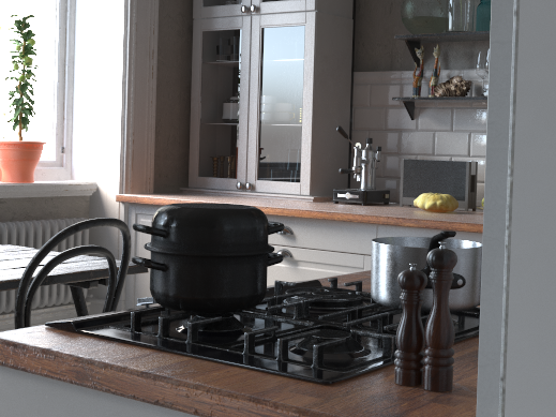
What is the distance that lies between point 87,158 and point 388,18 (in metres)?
1.71

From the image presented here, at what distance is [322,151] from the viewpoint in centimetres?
469

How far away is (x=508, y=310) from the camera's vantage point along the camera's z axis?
0.80 m

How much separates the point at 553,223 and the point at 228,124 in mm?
4217

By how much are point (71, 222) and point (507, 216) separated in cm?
410

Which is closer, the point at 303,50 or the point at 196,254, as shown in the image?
the point at 196,254

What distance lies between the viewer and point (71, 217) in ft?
15.9

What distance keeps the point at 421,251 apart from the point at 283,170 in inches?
132

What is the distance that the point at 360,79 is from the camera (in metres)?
4.85

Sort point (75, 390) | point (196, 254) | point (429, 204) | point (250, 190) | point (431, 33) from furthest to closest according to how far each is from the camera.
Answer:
1. point (250, 190)
2. point (431, 33)
3. point (429, 204)
4. point (196, 254)
5. point (75, 390)

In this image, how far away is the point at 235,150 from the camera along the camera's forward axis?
4920mm

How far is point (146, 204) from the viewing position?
181 inches

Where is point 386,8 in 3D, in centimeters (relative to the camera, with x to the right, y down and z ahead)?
(55, -102, 479)

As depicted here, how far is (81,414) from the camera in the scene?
1208 mm

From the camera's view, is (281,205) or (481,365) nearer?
(481,365)

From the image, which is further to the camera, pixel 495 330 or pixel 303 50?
pixel 303 50

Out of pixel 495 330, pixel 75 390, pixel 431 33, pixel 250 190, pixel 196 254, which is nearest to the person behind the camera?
pixel 495 330

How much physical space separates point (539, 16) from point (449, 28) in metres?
3.70

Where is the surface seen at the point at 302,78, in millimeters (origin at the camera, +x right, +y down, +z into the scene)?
(121, -639, 4646)

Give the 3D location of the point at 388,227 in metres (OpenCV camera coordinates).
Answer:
(0.45, 0.08, 3.85)

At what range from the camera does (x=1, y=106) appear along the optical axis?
29.3ft

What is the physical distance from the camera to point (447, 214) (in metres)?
3.98

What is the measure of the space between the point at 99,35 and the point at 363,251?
1.90m
